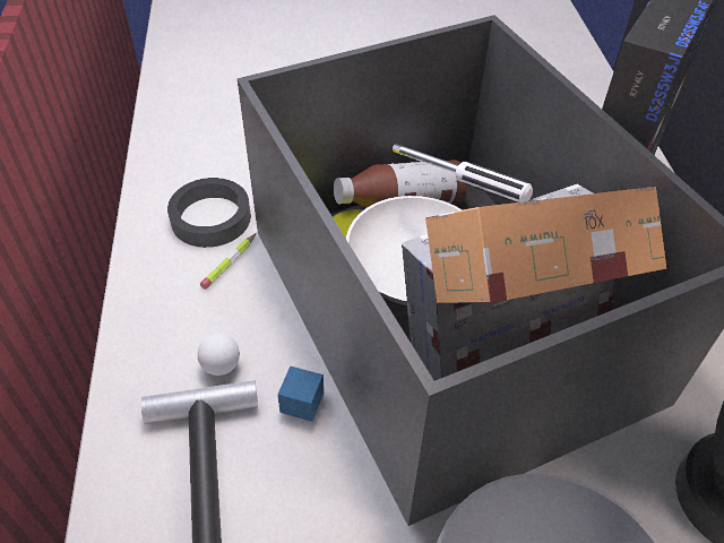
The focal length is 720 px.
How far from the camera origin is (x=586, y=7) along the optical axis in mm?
2582

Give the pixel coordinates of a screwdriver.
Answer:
(476, 175)

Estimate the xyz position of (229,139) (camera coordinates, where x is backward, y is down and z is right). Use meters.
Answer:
(-0.996, -0.184, -0.185)

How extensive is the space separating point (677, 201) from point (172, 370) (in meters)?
0.511

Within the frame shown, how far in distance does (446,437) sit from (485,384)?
0.204ft

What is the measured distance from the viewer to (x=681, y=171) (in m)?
1.353

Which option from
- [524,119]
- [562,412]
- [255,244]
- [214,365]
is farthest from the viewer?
[255,244]

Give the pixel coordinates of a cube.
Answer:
(301,393)

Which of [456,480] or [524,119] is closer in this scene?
[456,480]

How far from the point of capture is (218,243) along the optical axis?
86.0 cm

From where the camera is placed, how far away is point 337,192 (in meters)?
0.838

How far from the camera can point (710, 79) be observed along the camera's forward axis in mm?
1238

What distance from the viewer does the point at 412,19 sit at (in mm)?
1214

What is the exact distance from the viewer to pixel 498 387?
0.514 meters

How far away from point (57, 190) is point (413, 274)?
1.669 ft

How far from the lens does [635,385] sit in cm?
63.5

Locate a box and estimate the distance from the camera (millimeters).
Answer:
(544, 244), 558 millimeters

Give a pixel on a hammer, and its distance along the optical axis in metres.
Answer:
(201, 444), 0.662 metres

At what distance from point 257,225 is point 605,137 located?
0.406 m

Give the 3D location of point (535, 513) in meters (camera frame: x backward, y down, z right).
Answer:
(-0.626, 0.210, 0.151)

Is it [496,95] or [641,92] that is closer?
[641,92]
